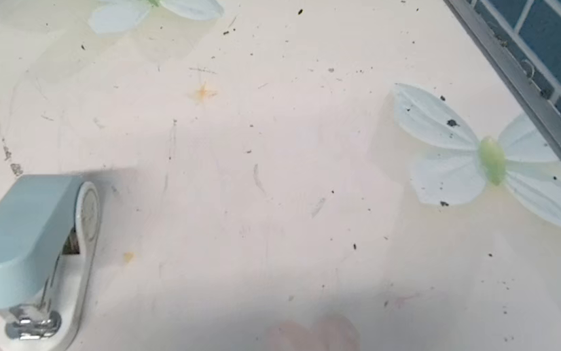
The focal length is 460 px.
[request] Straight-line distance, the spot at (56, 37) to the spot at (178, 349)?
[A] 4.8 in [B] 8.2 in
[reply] B
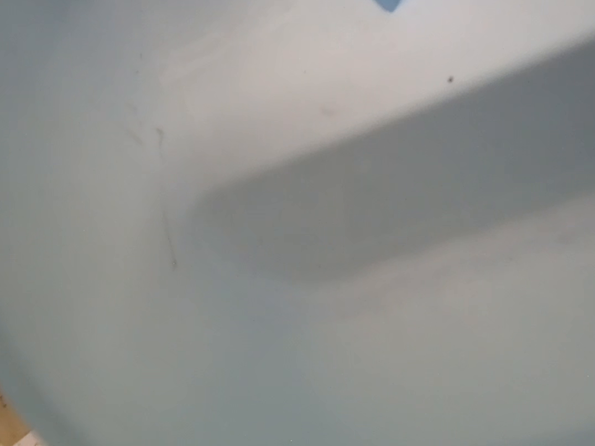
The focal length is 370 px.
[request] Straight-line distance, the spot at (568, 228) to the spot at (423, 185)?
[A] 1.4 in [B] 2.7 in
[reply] A
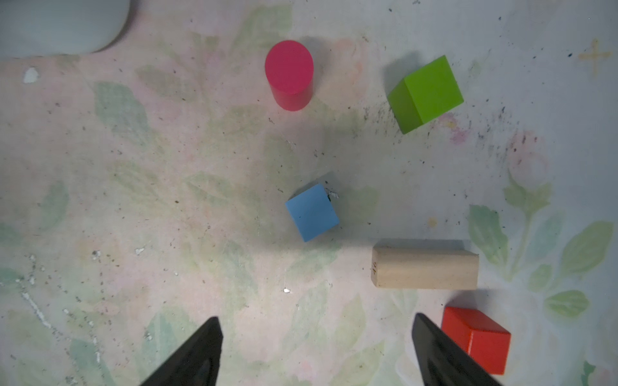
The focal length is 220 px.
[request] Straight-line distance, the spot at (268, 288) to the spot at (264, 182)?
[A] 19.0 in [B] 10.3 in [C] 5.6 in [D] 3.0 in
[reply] D
